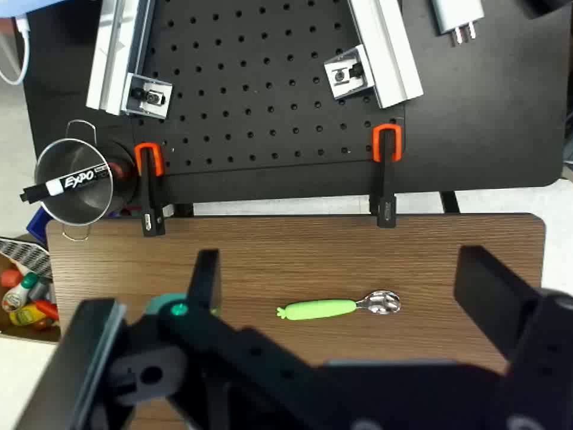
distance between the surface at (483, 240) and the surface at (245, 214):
28.8 cm
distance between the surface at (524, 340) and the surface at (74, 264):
61.3 cm
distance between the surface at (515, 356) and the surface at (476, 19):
45.0 cm
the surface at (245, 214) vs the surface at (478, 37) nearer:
the surface at (478, 37)
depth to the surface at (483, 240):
52.0 cm
